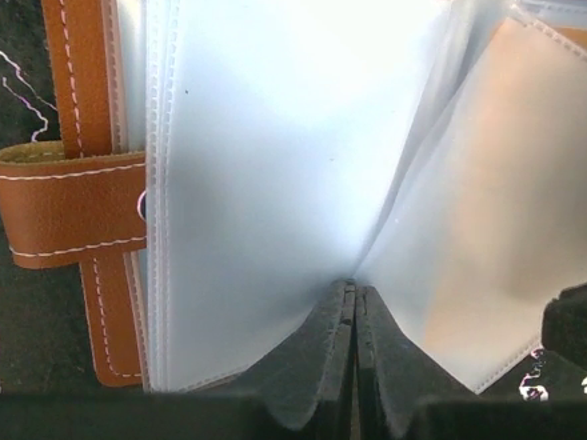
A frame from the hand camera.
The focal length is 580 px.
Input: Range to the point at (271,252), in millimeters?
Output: roughly 131 mm
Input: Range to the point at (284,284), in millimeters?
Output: roughly 137 mm
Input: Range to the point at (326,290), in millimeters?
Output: roughly 140 mm
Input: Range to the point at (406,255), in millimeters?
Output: roughly 138 mm
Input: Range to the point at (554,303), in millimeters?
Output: roughly 111 mm
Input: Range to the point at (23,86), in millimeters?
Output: roughly 114 mm
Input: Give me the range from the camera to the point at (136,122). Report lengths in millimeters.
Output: roughly 112 mm
